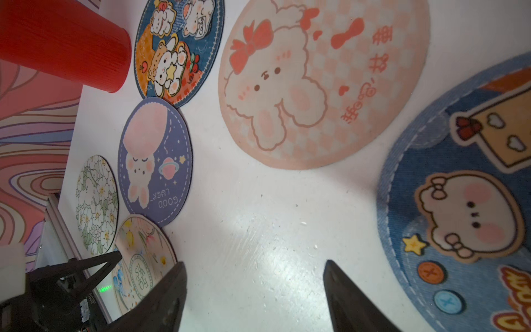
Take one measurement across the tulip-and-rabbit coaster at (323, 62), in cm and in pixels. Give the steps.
Real span ≈ 18.1 cm
Edge pixels: (218, 84), (415, 84)
Apparent span = 415 − 218 = 197 px
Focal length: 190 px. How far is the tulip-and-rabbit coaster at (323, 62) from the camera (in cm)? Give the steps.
Depth = focal length × real span ÷ apparent span = 190 × 18.1 ÷ 197 = 17.5 cm
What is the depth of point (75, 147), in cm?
41.5
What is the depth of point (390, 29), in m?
0.138
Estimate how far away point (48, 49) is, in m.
0.245
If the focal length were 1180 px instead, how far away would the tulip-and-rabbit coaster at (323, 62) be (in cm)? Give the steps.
Depth = focal length × real span ÷ apparent span = 1180 × 18.1 ÷ 197 = 108.4 cm
